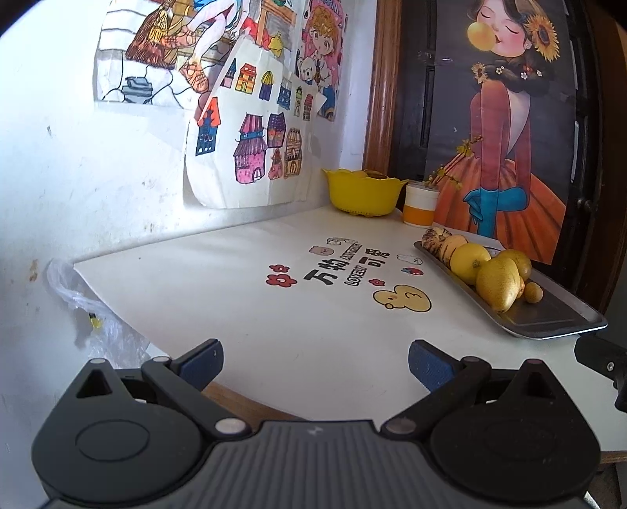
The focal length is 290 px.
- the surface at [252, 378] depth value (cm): 15.7
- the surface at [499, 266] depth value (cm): 26.9
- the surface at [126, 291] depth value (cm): 18.7
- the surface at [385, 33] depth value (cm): 62.7
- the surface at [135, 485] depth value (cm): 3.3
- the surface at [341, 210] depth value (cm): 72.0
